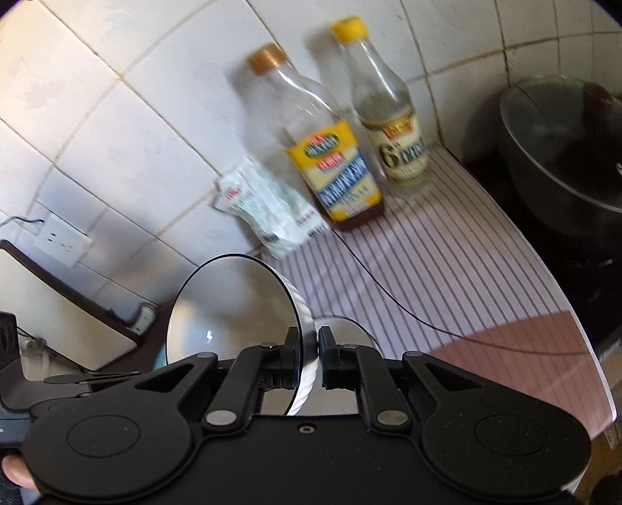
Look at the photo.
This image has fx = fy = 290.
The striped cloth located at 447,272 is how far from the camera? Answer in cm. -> approx. 27.2 cm
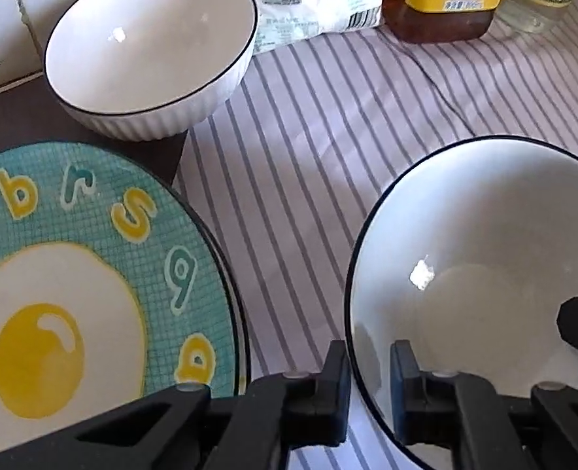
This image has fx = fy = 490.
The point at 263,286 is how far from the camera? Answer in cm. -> approx. 25.1 cm
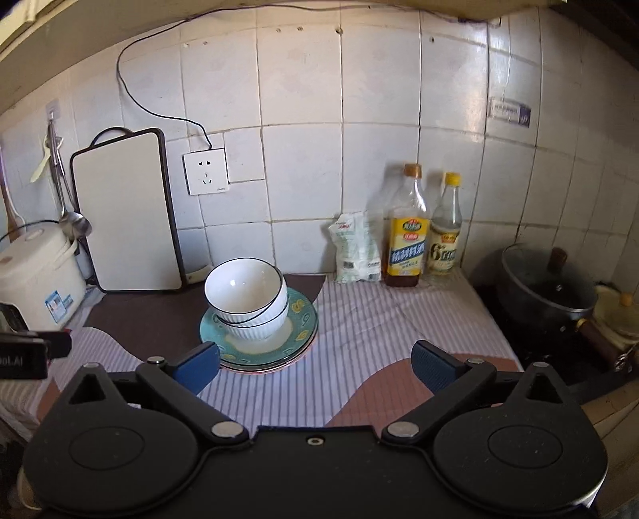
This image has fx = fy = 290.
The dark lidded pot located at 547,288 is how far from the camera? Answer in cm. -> approx. 43.8 cm
